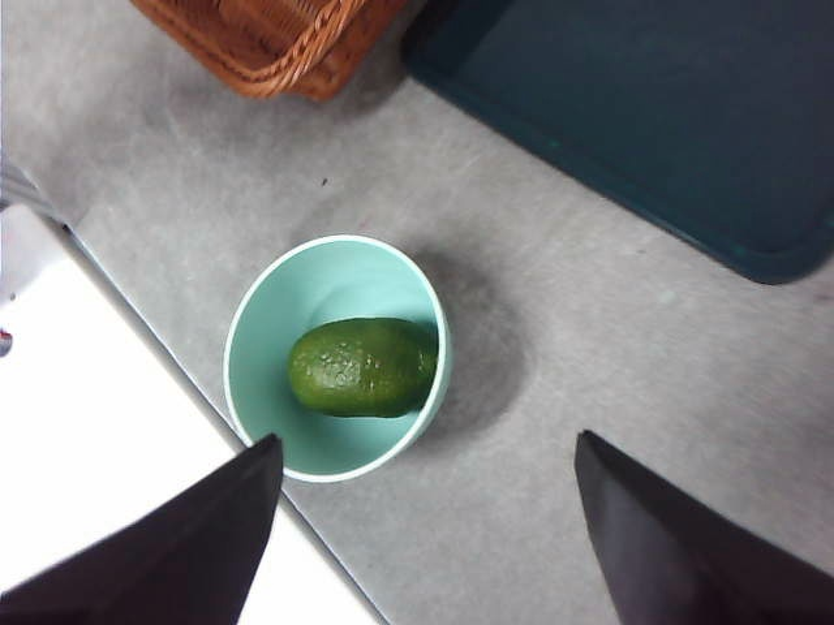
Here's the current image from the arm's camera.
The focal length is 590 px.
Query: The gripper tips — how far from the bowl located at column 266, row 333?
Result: 21.6 cm
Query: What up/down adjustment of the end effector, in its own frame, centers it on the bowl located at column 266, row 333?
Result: 5.5 cm down
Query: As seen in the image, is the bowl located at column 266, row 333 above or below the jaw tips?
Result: above
